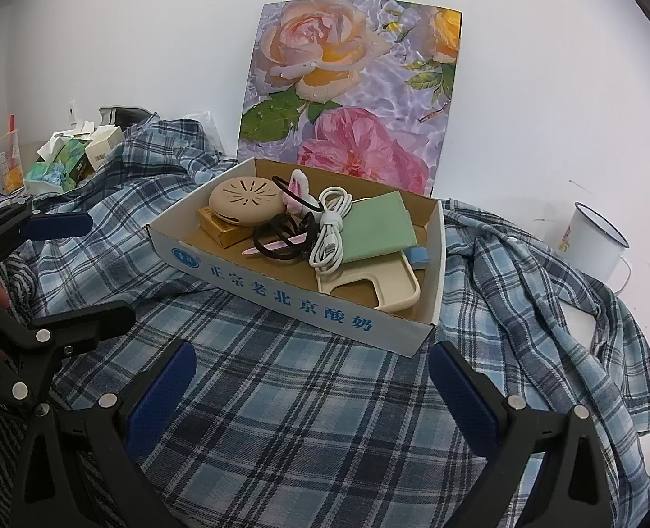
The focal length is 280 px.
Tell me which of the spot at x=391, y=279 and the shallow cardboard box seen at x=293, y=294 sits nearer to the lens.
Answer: the shallow cardboard box seen at x=293, y=294
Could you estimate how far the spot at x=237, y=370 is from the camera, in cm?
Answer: about 16.2 cm
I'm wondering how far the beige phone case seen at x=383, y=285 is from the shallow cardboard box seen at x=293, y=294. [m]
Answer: about 0.071 m
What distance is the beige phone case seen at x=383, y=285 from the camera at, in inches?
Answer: about 8.1 in
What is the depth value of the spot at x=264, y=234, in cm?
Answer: about 26.5 cm
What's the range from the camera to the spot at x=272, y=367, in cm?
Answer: about 16.8 cm
